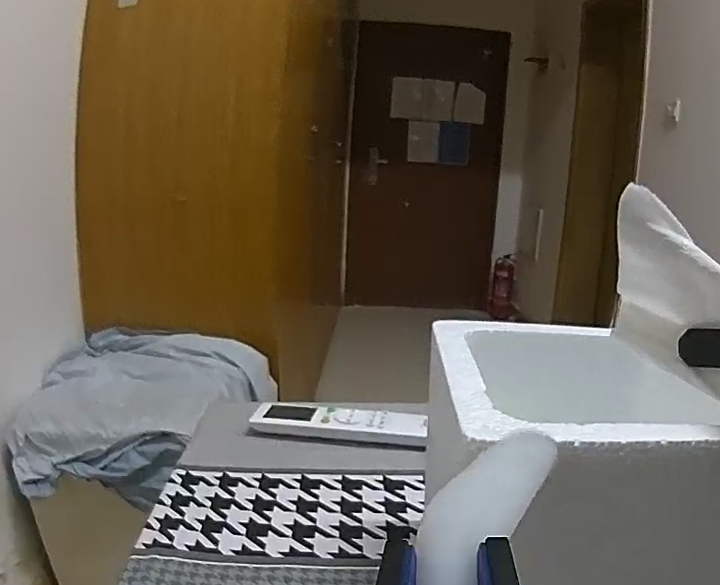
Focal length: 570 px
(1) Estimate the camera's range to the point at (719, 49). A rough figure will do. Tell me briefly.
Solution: Depth: 1.4 m.
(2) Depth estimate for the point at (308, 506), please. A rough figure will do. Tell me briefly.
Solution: Approximately 0.4 m.
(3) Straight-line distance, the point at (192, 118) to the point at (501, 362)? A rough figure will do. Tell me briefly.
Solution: Approximately 1.3 m.
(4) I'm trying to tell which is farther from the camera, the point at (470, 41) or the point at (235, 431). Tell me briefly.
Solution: Probably the point at (470, 41).
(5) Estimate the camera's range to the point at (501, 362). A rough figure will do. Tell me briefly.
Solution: Roughly 0.4 m.
